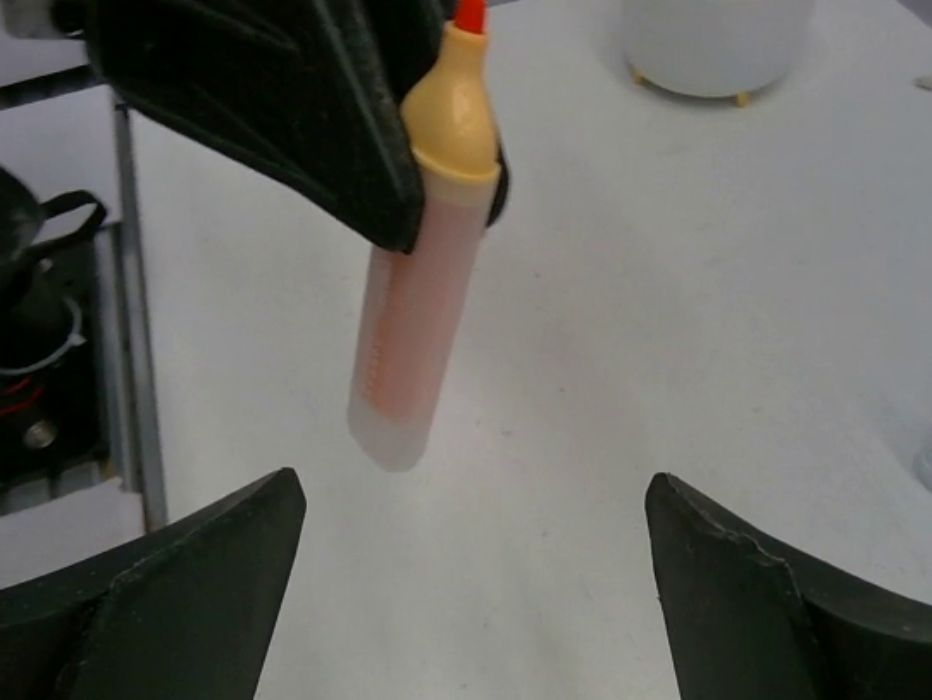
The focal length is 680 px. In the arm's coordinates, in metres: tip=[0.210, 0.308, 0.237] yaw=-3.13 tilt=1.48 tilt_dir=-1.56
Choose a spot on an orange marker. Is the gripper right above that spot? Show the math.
Orange marker: at (416, 295)
Where the gripper would land: (503, 694)
Gap right in the picture ≈ -0.010 m
Gap up in the picture ≈ 0.022 m
Picture right, in the arm's axes = (cos(yaw), sin(yaw)) = (cos(-3.13), sin(-3.13)) = (-1.000, -0.012)
Picture up, in the arm's axes = (-sin(yaw), cos(yaw)) = (0.012, -1.000)
Move = gap right × picture right + gap up × picture up = -0.010 × (-1.000, -0.012) + 0.022 × (0.012, -1.000) = (0.010, -0.022) m
New position = tip + move = (0.210, 0.308) + (0.010, -0.022) = (0.220, 0.286) m
Length of the move = √(0.010² + (-0.022)²) = 0.024 m
Lined up (within 0.02 m)? 0.024 ≥ 0.02, so no
